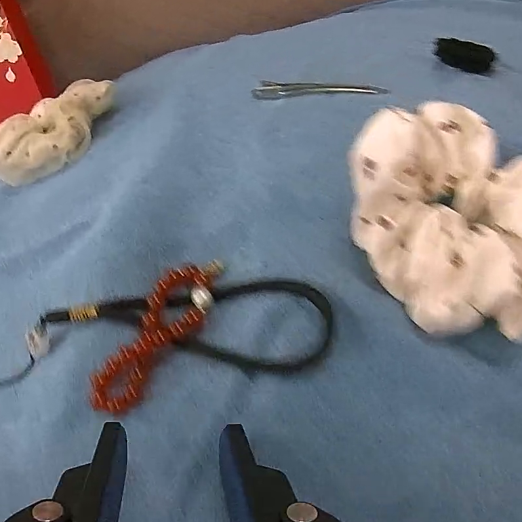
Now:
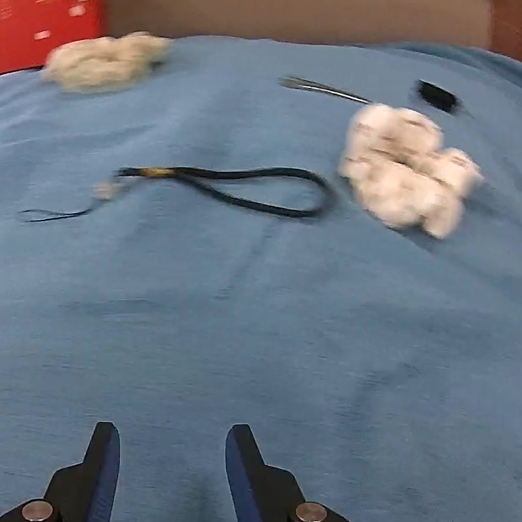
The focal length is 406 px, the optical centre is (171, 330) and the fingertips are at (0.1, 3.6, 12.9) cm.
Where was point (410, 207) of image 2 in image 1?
[468, 302]
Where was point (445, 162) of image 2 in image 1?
[515, 193]
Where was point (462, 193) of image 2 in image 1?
out of view
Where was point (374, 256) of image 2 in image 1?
[417, 406]
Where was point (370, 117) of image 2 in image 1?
[383, 141]
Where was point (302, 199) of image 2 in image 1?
[294, 334]
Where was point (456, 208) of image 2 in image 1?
out of view
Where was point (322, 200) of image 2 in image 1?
[323, 331]
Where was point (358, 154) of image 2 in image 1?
[374, 212]
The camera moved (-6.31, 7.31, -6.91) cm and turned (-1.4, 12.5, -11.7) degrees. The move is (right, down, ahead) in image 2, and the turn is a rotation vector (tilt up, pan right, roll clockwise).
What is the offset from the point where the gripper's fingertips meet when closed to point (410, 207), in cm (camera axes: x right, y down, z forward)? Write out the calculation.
Match in image 1: (468, 302)
Lens distortion: too large to triangulate
Depth ≈ 18.8 cm
Right of the camera ≈ 13.2 cm
Down from the camera ≈ -6.8 cm
From the fingertips = (right, down, depth) − fingertips = (13.2, -6.8, 18.8) − (0.1, 3.6, 12.9) = (13.1, -10.4, 5.9) cm
Between the fingers? no
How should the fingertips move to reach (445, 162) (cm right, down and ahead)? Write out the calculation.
Match in image 1: (515, 193)
Lens distortion: too large to triangulate
Depth ≈ 18.1 cm
Right of the camera ≈ 16.0 cm
Down from the camera ≈ -9.8 cm
From the fingertips = (right, down, depth) − fingertips = (16.0, -9.8, 18.1) − (0.1, 3.6, 12.9) = (15.9, -13.4, 5.2) cm
Between the fingers? no
